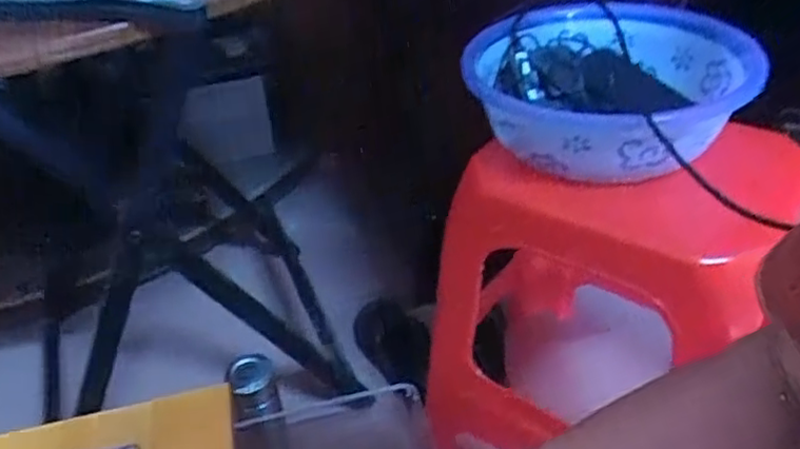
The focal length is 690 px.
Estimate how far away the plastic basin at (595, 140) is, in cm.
77.3
